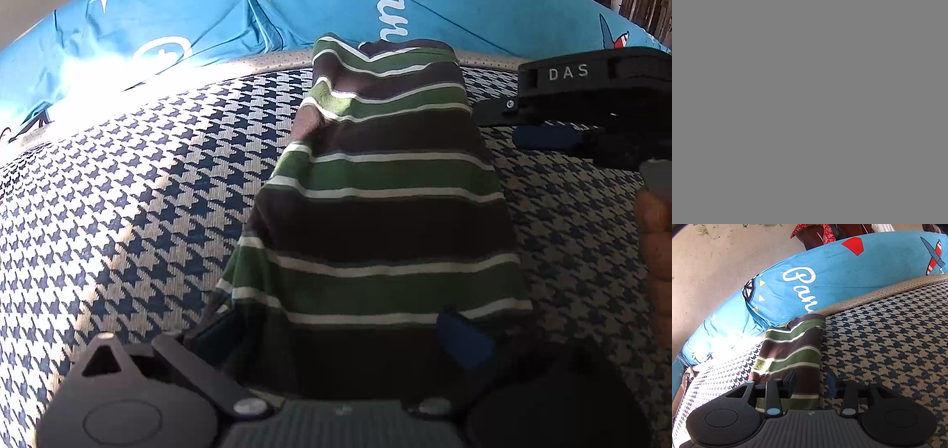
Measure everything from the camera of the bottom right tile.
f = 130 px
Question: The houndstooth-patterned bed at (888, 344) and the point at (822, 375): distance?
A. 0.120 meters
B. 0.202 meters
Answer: A.

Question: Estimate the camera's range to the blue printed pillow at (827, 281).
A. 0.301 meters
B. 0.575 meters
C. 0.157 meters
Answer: A.

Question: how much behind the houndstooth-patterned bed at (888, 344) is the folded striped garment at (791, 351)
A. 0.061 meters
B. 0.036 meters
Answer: A.

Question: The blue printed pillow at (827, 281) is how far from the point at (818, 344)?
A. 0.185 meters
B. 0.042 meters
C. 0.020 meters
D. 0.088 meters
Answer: A.

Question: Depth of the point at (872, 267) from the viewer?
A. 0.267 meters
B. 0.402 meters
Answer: A.

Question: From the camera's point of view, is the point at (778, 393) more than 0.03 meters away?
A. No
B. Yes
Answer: B.

